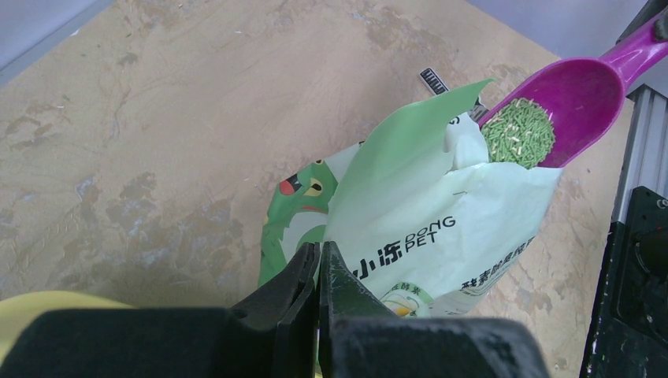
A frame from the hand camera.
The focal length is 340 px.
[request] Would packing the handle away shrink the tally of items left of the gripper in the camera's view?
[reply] No
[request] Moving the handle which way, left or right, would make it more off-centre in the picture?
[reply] Right
